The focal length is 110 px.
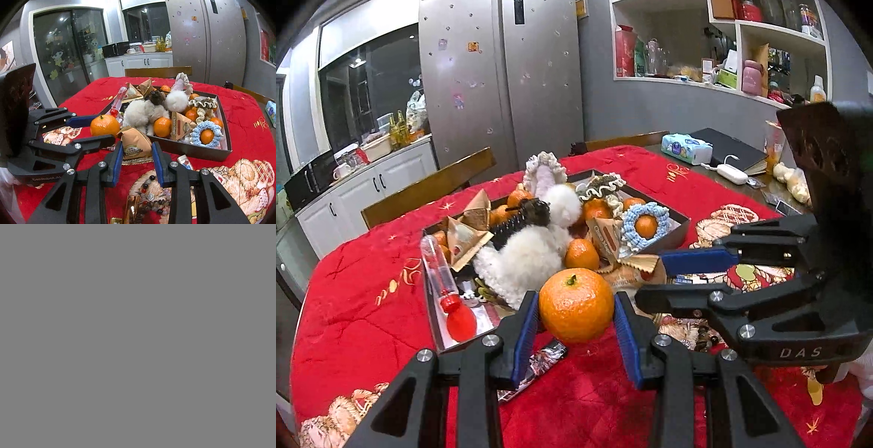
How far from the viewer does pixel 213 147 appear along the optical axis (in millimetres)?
153

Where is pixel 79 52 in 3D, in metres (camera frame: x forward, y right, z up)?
(1.394, -1.014, 1.127)

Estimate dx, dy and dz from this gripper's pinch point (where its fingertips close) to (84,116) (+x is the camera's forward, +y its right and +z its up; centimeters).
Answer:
(1.6, -8.0, 3.7)

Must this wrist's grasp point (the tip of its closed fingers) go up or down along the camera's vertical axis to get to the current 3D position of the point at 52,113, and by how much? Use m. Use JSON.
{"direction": "up", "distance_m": 0.042}

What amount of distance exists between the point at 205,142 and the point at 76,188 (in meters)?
0.212

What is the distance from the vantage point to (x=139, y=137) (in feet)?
0.392

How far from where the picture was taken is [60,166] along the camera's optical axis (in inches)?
2.71

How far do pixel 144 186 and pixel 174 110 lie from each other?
0.170 metres

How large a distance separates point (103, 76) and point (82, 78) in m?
0.579

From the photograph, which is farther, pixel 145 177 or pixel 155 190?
pixel 145 177

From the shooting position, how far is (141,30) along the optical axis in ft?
5.220

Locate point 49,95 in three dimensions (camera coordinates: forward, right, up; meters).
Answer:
(1.087, -1.227, 0.297)

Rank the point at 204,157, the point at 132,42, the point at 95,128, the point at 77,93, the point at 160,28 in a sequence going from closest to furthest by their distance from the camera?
the point at 95,128 < the point at 204,157 < the point at 77,93 < the point at 160,28 < the point at 132,42

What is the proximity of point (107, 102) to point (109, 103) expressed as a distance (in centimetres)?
9.0

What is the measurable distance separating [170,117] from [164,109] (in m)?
0.022

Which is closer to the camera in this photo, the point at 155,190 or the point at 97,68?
the point at 155,190

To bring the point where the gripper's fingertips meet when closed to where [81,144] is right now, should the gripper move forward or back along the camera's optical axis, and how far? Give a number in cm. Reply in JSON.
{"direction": "back", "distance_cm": 2.4}

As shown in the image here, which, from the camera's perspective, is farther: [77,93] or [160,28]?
[160,28]

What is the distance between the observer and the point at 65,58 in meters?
1.220

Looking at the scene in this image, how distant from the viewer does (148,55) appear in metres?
1.502

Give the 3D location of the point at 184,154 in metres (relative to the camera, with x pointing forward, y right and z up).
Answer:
(0.183, 0.090, -0.072)

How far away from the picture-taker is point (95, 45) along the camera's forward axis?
5.495ft

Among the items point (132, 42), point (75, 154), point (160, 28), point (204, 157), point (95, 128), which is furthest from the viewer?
point (132, 42)

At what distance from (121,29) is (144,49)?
0.793 meters

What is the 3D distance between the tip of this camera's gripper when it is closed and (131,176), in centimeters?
8.3

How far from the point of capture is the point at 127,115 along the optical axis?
223mm

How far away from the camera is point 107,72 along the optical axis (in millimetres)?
2205
